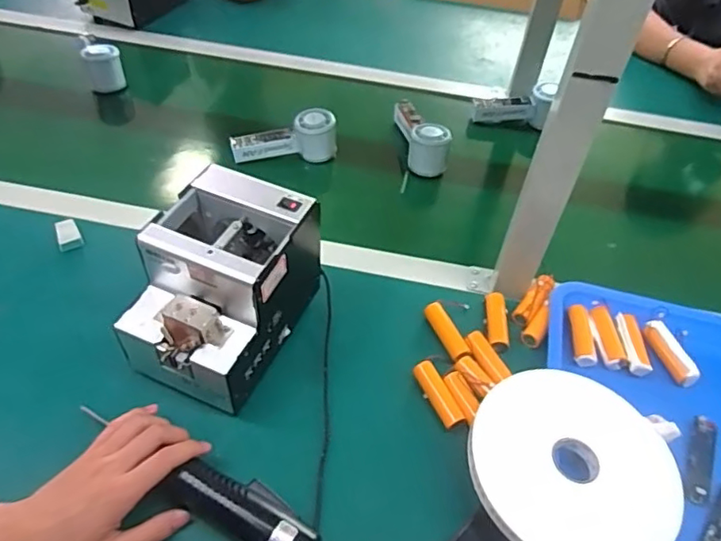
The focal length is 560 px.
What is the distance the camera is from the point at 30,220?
72.2 cm

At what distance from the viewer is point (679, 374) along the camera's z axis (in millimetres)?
599

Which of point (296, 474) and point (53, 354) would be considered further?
point (53, 354)

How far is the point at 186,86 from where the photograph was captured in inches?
51.84

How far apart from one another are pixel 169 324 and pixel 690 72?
1.056 meters

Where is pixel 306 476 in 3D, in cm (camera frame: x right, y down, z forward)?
(-4.9, 18.9, 52.1)

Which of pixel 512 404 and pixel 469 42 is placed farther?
pixel 469 42

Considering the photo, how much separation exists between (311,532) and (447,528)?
120 millimetres

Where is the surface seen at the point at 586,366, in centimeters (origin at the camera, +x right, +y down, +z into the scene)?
(24.6, 10.4, 61.2)

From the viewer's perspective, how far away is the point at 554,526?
0.455 metres

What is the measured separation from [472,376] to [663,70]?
863mm

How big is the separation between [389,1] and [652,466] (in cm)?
109.3

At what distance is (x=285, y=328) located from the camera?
595mm

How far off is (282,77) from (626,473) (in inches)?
43.80

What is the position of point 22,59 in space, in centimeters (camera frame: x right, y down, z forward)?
(-62.7, -39.3, 105.1)

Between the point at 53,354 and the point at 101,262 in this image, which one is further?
the point at 101,262

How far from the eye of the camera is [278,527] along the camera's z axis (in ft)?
1.479

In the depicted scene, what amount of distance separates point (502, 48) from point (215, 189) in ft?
2.483

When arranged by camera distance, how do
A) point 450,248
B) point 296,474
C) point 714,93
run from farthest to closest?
point 714,93
point 450,248
point 296,474

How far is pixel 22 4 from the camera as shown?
1131 mm

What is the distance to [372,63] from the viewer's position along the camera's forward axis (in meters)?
1.048

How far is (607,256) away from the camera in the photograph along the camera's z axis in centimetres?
77.5

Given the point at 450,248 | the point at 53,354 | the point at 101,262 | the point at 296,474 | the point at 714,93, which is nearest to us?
the point at 296,474
